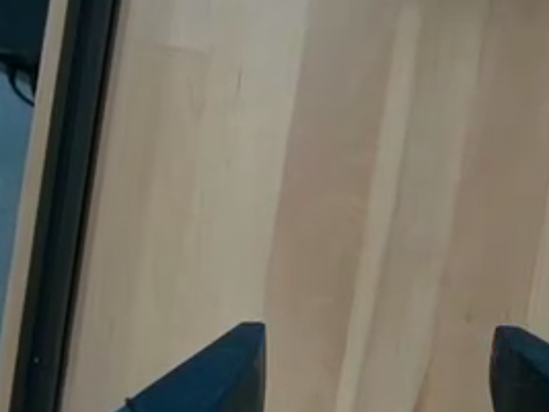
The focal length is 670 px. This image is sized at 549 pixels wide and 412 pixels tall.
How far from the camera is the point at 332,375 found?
351mm

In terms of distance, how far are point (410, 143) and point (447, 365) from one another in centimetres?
12.0

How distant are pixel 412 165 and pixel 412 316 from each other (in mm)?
80

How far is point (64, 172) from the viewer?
13.87 inches

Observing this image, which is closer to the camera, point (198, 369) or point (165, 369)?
point (198, 369)

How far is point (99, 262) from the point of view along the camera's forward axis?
0.361 meters

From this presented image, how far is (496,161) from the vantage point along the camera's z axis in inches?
13.74

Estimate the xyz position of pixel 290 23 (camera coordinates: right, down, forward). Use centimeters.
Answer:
(0.9, -9.6, 36.0)

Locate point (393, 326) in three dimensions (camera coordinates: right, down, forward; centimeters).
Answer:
(6.4, 6.4, 34.9)

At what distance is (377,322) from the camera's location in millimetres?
350

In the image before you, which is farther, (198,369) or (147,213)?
(147,213)

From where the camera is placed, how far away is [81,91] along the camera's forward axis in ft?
1.163

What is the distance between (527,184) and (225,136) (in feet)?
0.535

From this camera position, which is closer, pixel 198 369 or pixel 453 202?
pixel 198 369

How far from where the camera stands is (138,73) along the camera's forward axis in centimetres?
36.4

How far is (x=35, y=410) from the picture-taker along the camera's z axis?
1.142 ft

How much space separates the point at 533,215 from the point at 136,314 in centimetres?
21.8

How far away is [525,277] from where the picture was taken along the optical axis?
0.345 m

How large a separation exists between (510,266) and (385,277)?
6.7 centimetres

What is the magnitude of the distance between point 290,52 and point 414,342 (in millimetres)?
168

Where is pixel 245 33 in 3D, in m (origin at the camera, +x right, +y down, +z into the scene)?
(-0.015, -0.091, 0.361)
